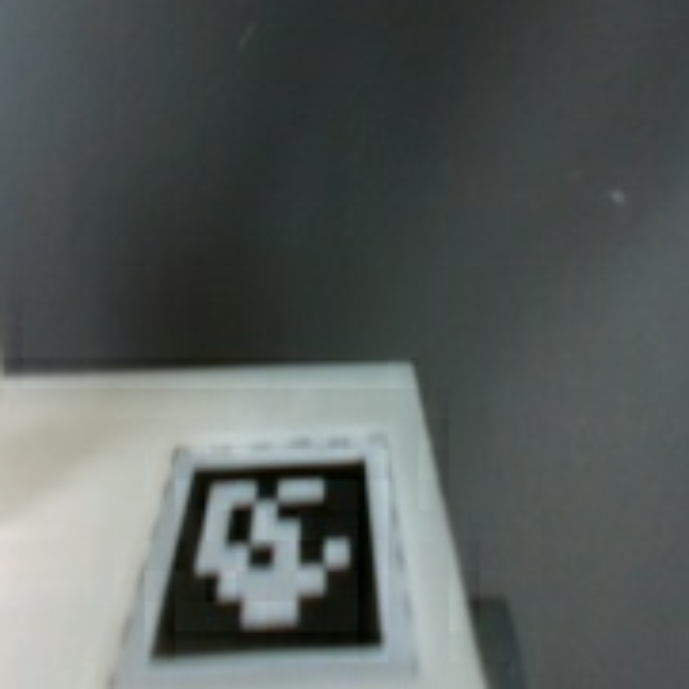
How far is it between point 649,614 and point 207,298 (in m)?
0.119

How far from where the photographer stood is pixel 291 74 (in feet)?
0.408

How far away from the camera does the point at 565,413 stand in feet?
0.471

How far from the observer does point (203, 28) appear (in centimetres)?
12.2

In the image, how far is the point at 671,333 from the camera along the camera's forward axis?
0.140 metres

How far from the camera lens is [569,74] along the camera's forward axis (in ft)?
0.416

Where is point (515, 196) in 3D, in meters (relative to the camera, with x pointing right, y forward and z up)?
(0.037, 0.132, 0.018)

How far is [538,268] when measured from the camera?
0.136 metres

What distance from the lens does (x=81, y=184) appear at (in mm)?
128

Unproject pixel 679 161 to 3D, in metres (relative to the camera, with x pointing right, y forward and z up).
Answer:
(0.072, 0.132, 0.022)

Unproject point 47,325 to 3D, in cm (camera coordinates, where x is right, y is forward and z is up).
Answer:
(-6.7, 13.4, 0.2)

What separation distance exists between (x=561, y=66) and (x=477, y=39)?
1.8 cm

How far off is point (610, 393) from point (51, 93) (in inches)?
5.11

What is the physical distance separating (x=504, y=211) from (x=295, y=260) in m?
0.047

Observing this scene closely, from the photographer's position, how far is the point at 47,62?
122 mm

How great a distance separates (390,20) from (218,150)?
3.9 cm

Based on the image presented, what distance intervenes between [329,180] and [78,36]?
0.054 metres

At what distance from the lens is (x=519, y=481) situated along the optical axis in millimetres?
147
